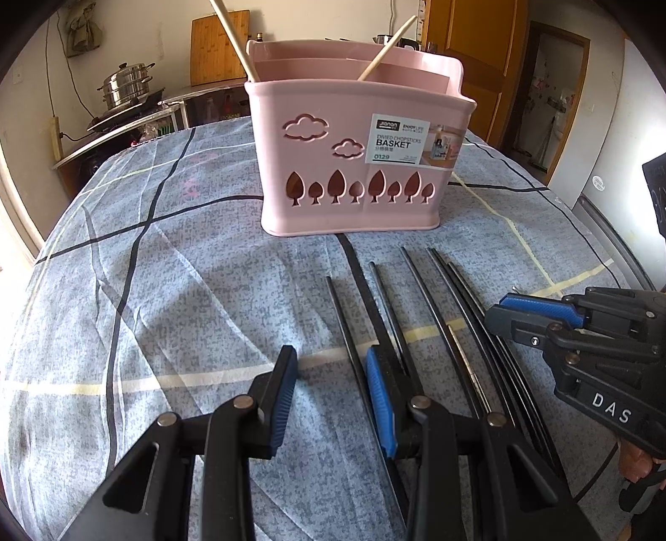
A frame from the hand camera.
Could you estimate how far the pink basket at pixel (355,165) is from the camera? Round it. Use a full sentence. The pink basket at pixel (355,165) lies at roughly 15 cm from the camera.
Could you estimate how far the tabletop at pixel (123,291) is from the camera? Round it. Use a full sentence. The tabletop at pixel (123,291) lies at roughly 14 cm from the camera.
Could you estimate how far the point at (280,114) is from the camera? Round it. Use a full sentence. The point at (280,114) lies at roughly 12 cm from the camera.
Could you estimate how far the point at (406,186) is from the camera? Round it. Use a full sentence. The point at (406,186) lies at roughly 17 cm from the camera.
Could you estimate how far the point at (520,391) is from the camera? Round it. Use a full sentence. The point at (520,391) lies at roughly 11 cm from the camera.
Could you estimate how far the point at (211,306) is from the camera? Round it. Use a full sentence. The point at (211,306) lies at roughly 14 cm from the camera.
